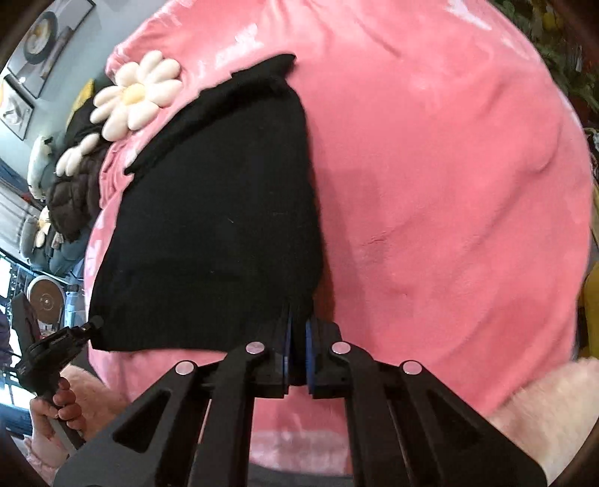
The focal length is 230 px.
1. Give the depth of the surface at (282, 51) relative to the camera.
Approximately 43.5 cm.
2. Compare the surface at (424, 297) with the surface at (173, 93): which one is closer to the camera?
The surface at (424, 297) sits closer.
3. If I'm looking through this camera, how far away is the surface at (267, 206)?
Close to 19.2 cm.
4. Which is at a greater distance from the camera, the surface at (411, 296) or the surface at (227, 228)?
The surface at (227, 228) is farther.
